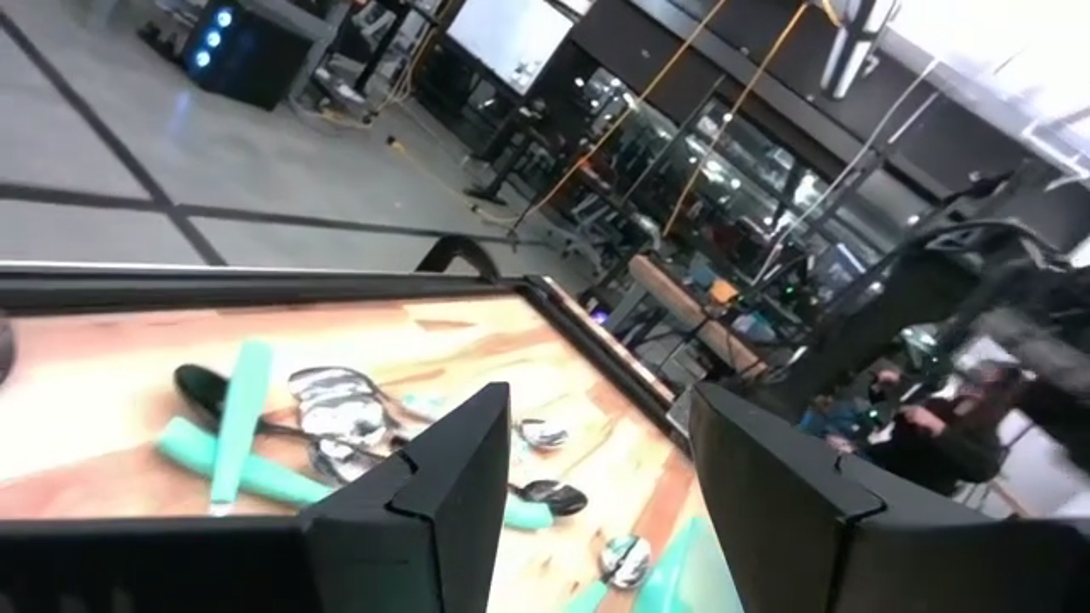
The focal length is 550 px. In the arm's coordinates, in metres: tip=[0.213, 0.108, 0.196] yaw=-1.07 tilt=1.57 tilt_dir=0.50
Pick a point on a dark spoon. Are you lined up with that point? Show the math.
Dark spoon: at (201, 383)
Going straight down, the gripper lands: below the picture
Gap right in the picture ~ -0.107 m
Gap up in the picture ~ 0.168 m
Picture right, in the arm's axes = (cos(yaw), sin(yaw)) = (cos(-1.07), sin(-1.07)) = (0.480, -0.877)
Picture up, in the arm's axes = (-sin(yaw), cos(yaw)) = (0.877, 0.480)
Move = gap right * picture right + gap up * picture up = -0.107 * (0.480, -0.877) + 0.168 * (0.877, 0.480) = (0.096, 0.174) m
Target = tip + move = (0.213, 0.108) + (0.096, 0.174) = (0.309, 0.282) m
Length of the move = sqrt(0.096**2 + 0.174**2) = 0.199 m
Lined up (within 0.02 m)? 0.199 >= 0.02, so no
